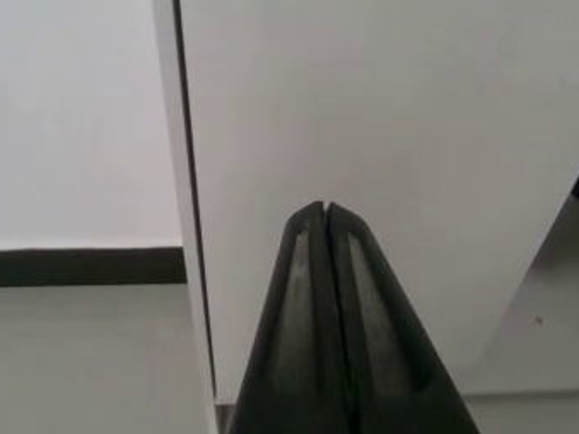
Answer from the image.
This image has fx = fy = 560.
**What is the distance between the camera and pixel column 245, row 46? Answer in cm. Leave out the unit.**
24.2

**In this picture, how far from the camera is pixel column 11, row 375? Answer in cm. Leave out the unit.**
58.9

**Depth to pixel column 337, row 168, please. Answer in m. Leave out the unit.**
0.291

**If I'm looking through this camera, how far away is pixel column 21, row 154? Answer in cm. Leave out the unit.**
54.5

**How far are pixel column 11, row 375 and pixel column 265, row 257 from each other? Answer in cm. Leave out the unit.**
41.3

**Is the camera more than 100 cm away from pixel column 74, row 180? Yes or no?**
No

